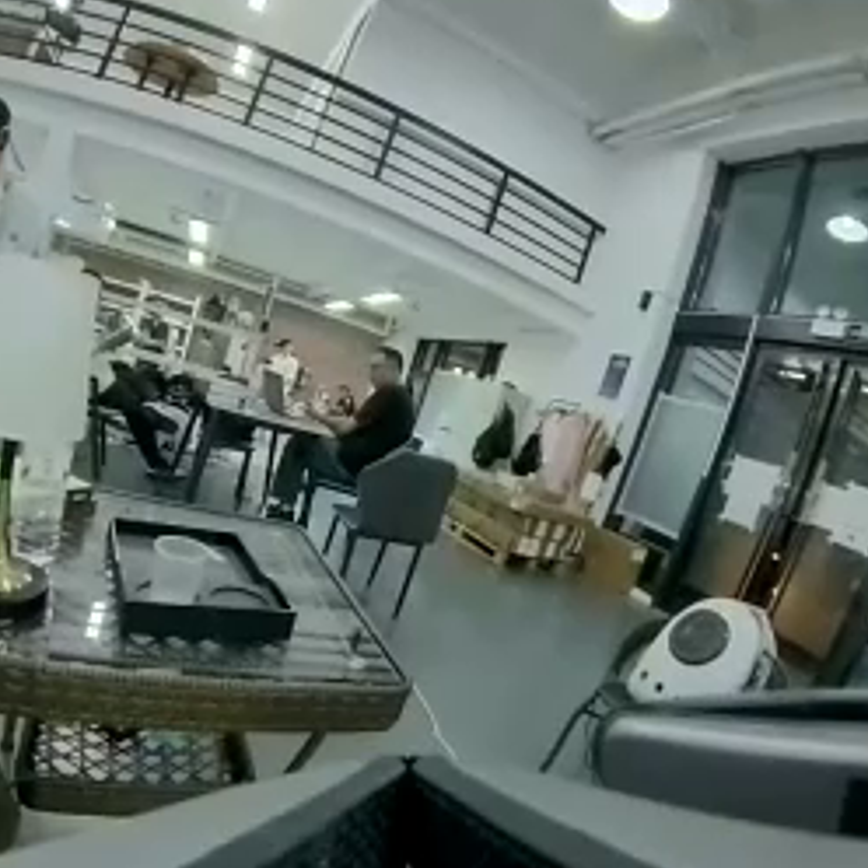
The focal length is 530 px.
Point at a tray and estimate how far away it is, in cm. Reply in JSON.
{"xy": [246, 610], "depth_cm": 64.6}
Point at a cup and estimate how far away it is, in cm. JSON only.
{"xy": [183, 561], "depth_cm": 59.6}
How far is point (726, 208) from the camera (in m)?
4.273
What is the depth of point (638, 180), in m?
4.862
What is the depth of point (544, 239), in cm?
505.0
